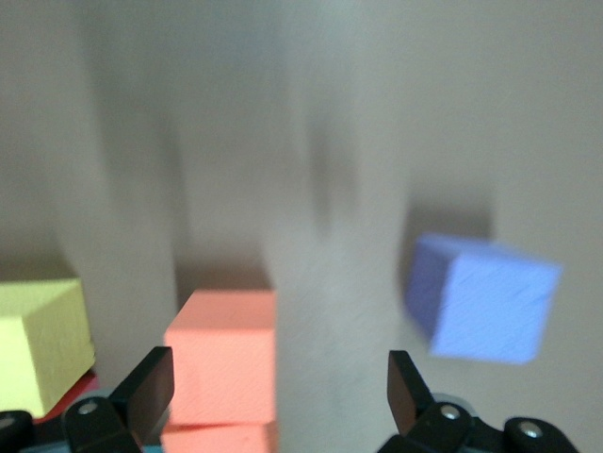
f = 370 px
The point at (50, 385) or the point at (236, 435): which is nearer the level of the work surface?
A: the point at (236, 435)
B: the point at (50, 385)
B
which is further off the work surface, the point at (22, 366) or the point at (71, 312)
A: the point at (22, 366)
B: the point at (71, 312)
A
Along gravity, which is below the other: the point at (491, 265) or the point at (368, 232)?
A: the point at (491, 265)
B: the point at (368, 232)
B
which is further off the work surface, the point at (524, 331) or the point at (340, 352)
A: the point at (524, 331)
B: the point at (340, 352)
A
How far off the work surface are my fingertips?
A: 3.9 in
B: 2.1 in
A
